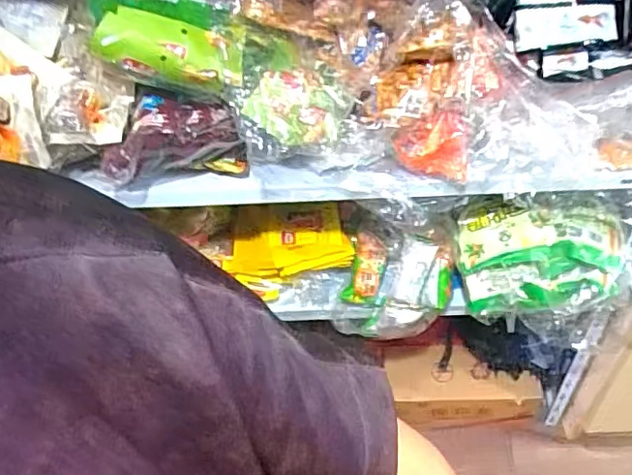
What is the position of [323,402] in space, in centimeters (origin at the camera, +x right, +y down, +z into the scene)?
(0.4, 8.7, 30.6)

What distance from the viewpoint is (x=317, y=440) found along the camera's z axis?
0.976ft

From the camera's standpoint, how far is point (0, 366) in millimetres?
178

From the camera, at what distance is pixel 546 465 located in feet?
4.750

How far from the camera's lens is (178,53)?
2.621 ft

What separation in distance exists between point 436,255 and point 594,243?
28.4cm

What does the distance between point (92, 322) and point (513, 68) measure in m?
0.789

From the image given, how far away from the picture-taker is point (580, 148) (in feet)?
2.727

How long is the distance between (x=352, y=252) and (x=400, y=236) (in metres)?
0.100

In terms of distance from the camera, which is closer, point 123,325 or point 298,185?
point 123,325

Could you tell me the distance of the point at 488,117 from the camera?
86.4 cm

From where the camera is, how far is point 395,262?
1134 millimetres

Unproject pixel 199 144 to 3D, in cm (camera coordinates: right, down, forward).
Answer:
(-16.9, -13.6, 88.5)

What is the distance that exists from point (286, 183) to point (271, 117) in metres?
0.143

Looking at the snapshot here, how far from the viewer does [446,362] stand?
1487 mm

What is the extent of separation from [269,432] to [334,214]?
3.012ft

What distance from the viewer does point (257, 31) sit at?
0.833 meters

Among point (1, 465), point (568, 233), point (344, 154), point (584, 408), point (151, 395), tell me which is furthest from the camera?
point (584, 408)

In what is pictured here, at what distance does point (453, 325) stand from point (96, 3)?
1054 millimetres

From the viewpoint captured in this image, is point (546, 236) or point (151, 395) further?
point (546, 236)

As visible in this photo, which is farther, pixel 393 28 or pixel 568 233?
pixel 568 233

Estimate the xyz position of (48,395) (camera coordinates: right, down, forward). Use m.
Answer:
(-0.083, 0.050, 0.190)

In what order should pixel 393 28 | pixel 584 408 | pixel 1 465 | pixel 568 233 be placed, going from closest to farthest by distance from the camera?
pixel 1 465 < pixel 393 28 < pixel 568 233 < pixel 584 408
